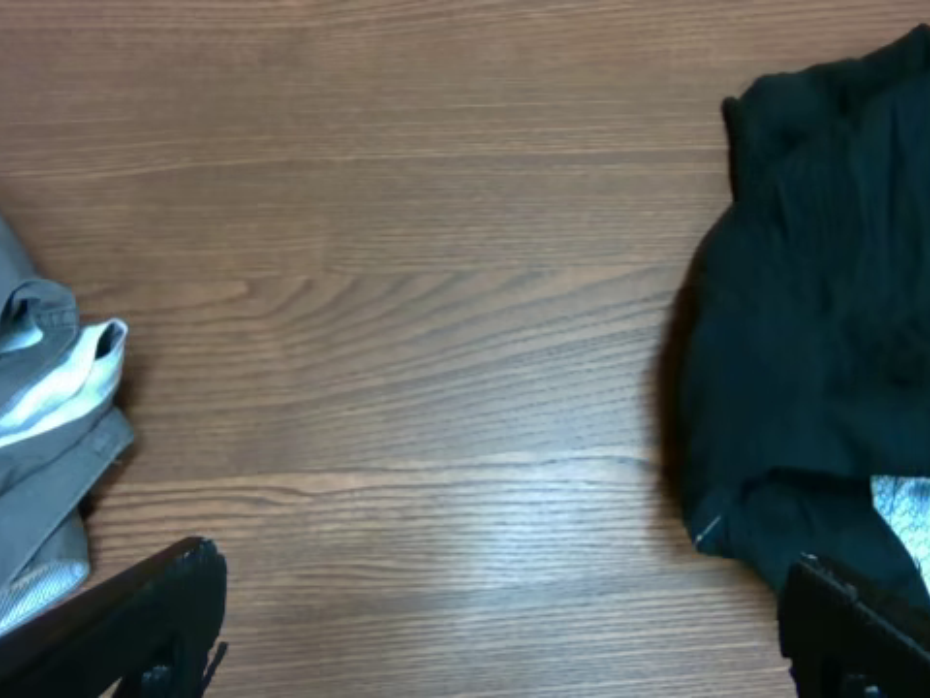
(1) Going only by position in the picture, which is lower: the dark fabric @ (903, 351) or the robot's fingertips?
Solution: the robot's fingertips
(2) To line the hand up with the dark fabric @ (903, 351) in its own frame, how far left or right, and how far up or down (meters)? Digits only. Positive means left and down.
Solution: -0.234, 0.091
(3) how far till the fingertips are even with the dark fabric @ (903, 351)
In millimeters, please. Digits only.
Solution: 261
